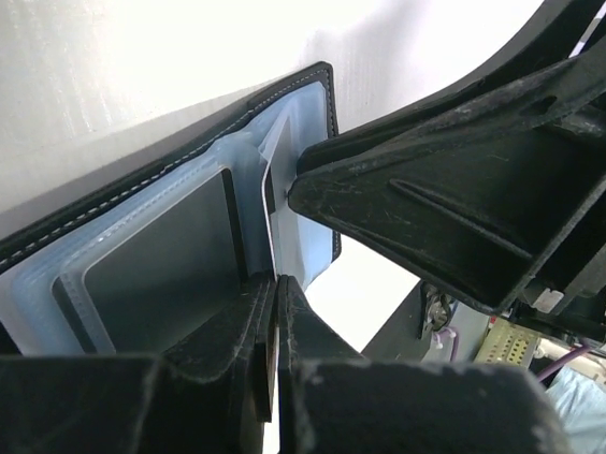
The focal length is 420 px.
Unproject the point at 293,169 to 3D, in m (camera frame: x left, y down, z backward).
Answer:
(0.004, -0.024, -0.172)

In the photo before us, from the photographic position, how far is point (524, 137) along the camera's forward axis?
125mm

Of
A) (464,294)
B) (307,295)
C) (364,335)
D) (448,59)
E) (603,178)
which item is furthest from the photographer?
(364,335)

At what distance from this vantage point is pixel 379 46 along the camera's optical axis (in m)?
0.211

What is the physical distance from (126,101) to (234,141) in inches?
1.39

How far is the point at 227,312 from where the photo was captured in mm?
101

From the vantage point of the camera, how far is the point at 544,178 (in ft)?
0.417

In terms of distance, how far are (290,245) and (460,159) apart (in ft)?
0.253

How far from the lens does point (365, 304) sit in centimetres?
29.7

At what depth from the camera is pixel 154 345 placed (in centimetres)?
12.7

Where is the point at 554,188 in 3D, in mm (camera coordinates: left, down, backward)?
(-75, -12, -127)

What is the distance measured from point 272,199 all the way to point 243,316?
0.219 ft

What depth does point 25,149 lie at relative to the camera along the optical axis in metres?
0.097

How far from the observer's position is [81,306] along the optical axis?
10.4 cm

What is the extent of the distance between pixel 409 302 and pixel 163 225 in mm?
299

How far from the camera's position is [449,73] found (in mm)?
296

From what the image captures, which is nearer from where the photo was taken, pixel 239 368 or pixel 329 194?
pixel 239 368

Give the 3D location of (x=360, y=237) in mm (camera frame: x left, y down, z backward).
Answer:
(-20, 4, -148)

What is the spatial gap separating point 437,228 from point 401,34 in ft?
0.439

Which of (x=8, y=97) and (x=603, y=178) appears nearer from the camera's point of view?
(x=8, y=97)

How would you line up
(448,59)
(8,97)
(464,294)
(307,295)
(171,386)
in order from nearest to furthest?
(171,386)
(8,97)
(464,294)
(307,295)
(448,59)

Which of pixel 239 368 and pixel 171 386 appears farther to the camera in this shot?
pixel 239 368

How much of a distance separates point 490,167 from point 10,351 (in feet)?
0.463
